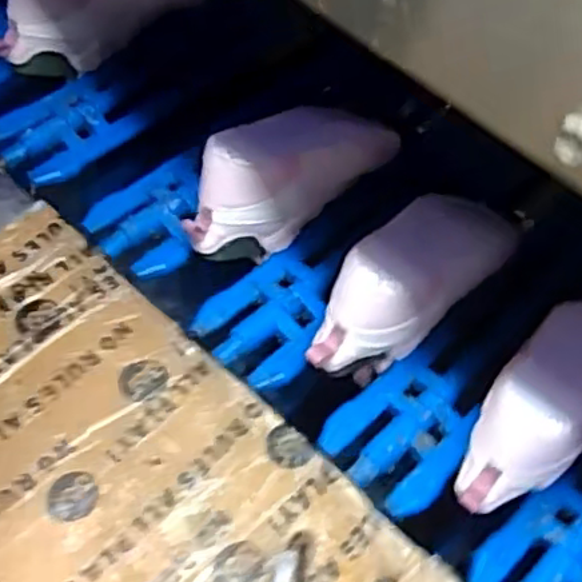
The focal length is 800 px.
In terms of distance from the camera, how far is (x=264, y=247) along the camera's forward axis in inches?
26.23

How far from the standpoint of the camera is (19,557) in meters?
0.501

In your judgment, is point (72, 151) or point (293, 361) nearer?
point (293, 361)

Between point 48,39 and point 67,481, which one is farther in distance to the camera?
point 48,39

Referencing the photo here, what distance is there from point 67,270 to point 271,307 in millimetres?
159

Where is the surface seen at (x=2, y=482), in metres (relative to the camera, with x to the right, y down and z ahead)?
(-0.187, 0.124, 0.526)

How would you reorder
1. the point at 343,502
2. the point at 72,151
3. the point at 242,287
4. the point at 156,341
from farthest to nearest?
the point at 72,151, the point at 242,287, the point at 156,341, the point at 343,502

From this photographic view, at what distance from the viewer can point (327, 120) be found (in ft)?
2.298

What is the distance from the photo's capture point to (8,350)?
1.894 ft

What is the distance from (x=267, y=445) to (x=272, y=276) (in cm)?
17.2

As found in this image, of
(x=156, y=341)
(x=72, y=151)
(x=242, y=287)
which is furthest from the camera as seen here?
(x=72, y=151)

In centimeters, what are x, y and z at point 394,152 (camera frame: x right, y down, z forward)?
(9.5, -12.6, 73.2)

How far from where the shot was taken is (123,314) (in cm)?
59.7

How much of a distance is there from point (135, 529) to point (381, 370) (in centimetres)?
23.3

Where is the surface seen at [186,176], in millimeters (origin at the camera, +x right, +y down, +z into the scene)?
(-91, -99, 704)

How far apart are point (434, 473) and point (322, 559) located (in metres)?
0.117

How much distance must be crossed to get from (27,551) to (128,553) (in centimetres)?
6.3

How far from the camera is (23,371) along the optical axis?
0.569 metres

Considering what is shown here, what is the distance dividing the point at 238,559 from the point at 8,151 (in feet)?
1.406

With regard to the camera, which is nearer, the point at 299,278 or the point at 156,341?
the point at 156,341

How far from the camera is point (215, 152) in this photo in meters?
0.611

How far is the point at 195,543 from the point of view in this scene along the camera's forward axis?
0.507 meters

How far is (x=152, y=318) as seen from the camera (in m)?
0.598
